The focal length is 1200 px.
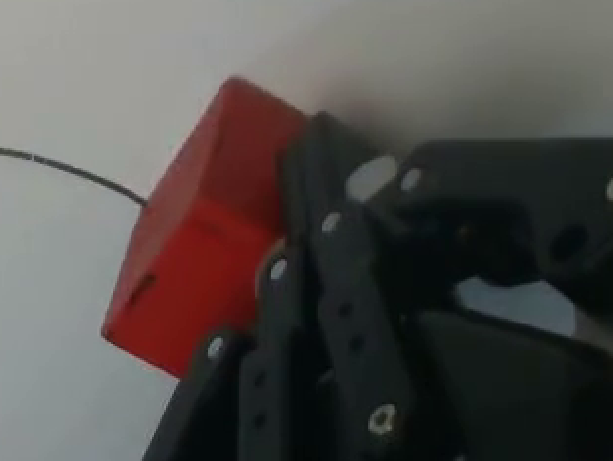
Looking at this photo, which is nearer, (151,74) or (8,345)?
(151,74)

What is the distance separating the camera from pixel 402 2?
10.76 inches

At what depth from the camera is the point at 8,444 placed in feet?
1.247

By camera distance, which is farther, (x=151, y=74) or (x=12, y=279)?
(x=12, y=279)

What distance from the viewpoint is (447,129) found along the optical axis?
0.292 meters

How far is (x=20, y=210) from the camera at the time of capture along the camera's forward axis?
1.051ft

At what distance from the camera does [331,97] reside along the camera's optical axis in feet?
0.949

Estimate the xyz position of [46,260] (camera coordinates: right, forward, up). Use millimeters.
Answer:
(-72, 330, -8)

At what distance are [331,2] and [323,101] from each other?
2.5 centimetres

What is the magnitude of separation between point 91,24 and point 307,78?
0.171ft

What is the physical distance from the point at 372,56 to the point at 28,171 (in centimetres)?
9.5

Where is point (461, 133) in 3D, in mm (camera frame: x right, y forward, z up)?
(36, 292, 23)

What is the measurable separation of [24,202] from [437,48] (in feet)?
0.382

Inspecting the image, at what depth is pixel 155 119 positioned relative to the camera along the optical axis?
0.298 m

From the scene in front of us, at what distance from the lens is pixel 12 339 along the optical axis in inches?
13.78

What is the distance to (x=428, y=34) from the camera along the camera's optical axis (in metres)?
0.278

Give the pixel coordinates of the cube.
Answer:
(196, 230)
